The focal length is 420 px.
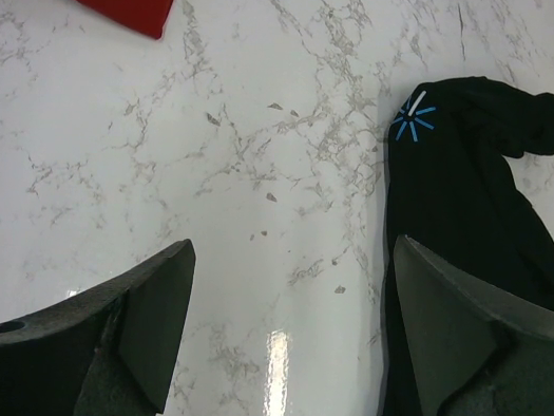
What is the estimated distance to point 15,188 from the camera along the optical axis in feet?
1.034

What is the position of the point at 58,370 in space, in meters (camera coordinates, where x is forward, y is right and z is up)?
(0.067, -0.035, -0.026)

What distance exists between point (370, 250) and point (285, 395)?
15.0 centimetres

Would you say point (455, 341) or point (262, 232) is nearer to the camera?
point (455, 341)

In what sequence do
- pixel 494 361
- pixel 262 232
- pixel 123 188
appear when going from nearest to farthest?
pixel 494 361 → pixel 123 188 → pixel 262 232

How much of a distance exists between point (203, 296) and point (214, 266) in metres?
0.025

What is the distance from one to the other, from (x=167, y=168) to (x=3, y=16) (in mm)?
181

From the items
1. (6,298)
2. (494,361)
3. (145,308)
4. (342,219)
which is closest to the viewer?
(494,361)

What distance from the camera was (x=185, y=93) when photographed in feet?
1.229

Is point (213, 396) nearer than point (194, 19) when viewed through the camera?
Yes

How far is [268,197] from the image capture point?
0.375m

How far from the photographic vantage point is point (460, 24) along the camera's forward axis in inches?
20.11

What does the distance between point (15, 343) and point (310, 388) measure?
319 mm

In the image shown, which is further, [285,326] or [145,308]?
[285,326]

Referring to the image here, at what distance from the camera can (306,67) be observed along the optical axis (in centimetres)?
42.1

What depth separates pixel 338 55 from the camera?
1.436 ft

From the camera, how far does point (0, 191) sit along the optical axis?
31.2cm

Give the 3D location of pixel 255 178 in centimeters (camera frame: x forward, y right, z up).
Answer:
(37.5, -1.9, 2.6)

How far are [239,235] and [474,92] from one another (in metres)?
0.282

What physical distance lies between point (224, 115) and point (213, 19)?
4.04 inches

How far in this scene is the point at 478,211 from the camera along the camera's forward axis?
39.5cm

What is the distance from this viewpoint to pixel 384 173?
420 mm

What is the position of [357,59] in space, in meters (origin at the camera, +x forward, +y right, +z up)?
(0.444, 0.088, 0.163)
